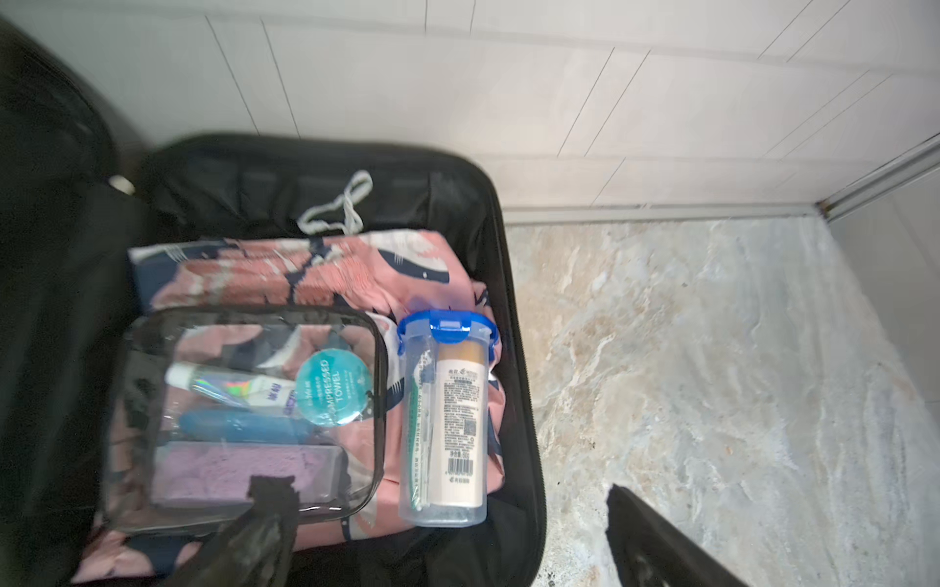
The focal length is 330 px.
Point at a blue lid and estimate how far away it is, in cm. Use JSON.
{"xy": [452, 323], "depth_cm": 26.2}
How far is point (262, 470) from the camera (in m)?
0.233
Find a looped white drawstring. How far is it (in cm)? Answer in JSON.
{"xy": [357, 190], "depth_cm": 32.6}
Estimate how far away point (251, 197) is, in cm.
31.8
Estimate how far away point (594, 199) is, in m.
0.476
